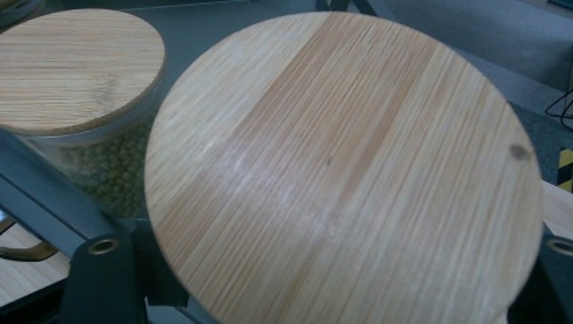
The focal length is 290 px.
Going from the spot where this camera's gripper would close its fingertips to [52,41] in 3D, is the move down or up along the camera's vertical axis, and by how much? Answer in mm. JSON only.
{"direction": "up", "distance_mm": 61}

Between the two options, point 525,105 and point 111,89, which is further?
point 525,105

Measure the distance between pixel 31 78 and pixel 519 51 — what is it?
2062mm

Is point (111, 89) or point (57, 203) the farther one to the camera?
point (57, 203)

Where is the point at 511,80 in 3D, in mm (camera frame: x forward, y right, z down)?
(1452, 1123, -407)

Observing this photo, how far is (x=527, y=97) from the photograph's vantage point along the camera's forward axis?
139.2cm

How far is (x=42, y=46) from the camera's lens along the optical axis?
130 mm

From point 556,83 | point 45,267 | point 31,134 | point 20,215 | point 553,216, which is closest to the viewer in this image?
point 31,134

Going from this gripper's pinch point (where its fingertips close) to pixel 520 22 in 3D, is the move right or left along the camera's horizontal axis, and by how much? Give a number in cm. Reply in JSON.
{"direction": "right", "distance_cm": 136.7}

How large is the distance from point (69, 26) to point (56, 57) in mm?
21

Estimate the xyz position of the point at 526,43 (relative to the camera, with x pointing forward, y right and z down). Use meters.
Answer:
(1.608, 1.324, -0.651)

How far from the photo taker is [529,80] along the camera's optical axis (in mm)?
1460

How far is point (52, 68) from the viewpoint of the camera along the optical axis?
0.406ft

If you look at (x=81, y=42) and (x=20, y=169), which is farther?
(x=20, y=169)

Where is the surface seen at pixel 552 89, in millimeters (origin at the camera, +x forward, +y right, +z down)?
(1434, 1306, -354)

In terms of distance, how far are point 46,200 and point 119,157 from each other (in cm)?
7.3

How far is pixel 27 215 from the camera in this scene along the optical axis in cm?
16.2

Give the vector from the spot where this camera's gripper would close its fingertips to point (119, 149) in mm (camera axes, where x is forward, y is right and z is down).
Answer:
(18, -83, -12)

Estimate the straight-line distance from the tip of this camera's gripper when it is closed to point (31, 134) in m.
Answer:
0.11

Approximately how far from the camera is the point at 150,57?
13.0 centimetres

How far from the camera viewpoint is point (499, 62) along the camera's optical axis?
4.970 feet

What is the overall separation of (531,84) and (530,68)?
12.3cm

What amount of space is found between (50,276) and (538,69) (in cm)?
204.2

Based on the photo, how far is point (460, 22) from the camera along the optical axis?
1688mm

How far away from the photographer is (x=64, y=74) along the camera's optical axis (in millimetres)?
123

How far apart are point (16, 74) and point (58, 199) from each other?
7.6 cm

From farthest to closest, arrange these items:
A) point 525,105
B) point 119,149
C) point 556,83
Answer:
point 556,83, point 525,105, point 119,149
